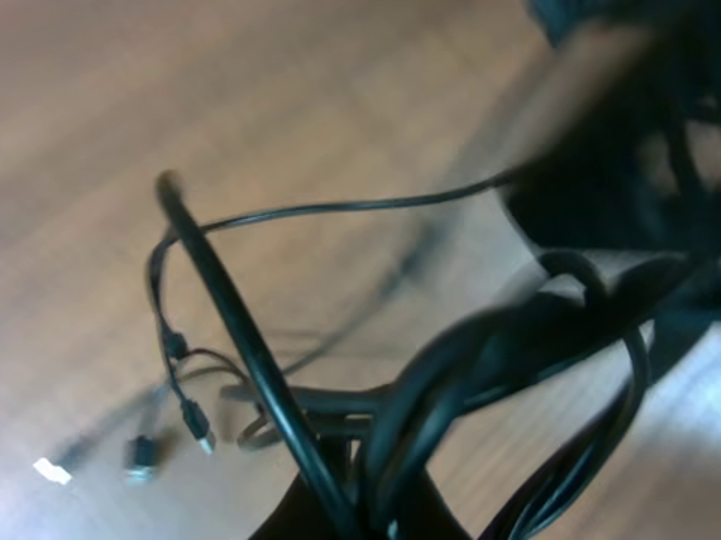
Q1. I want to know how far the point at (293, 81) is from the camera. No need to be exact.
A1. 392 millimeters

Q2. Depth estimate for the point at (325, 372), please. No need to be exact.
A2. 318 millimeters

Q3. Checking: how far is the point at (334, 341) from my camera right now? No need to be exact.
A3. 325 millimeters

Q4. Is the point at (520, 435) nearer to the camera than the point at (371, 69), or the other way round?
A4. The point at (520, 435)

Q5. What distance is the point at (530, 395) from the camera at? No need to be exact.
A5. 322 millimeters

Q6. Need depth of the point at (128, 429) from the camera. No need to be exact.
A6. 298 millimeters

